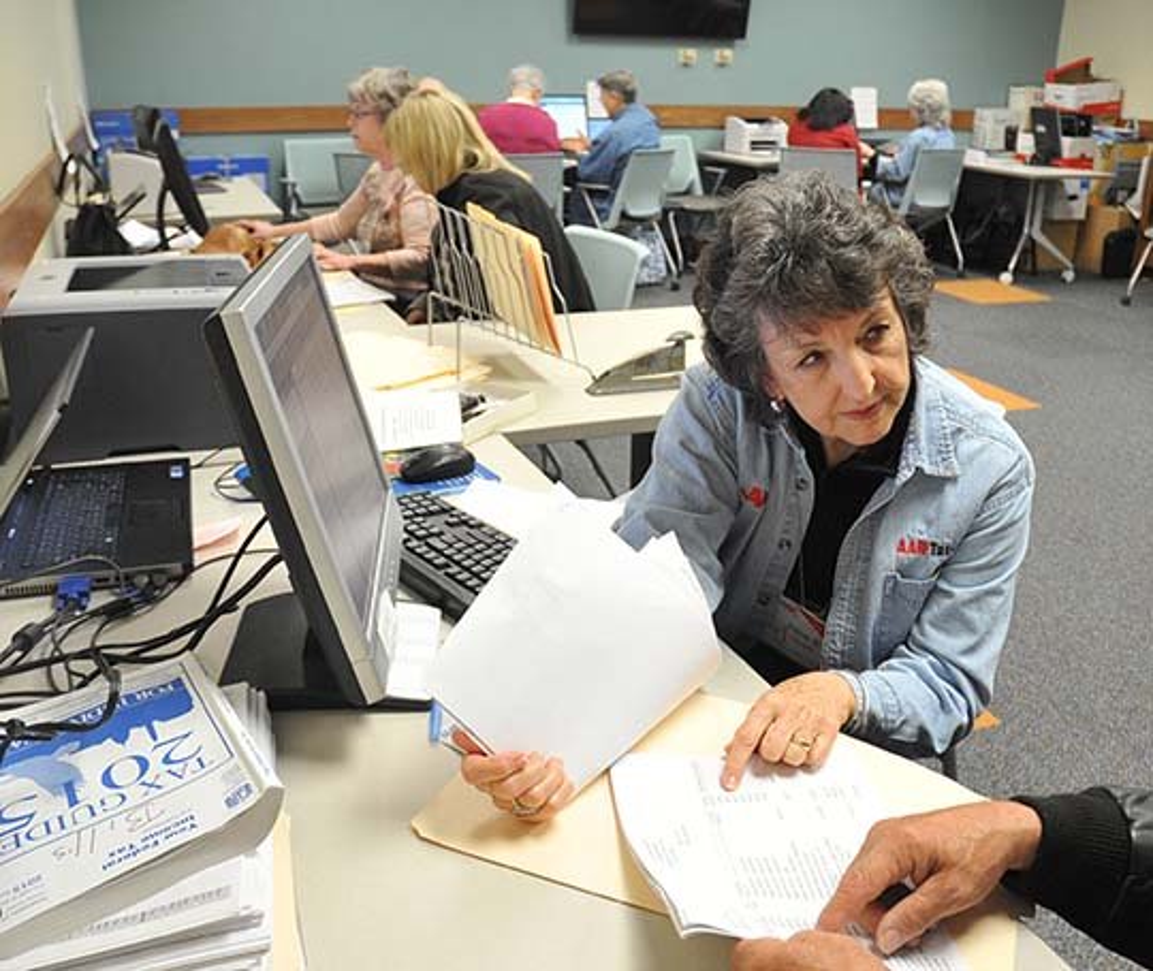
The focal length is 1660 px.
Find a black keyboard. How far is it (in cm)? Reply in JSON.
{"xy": [447, 551], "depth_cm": 179.4}
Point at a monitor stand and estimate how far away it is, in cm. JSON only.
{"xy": [291, 660], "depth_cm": 158.5}
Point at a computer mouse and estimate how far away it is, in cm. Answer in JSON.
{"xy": [436, 464], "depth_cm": 201.0}
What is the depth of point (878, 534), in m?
1.72
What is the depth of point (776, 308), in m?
1.65
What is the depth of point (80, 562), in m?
1.75
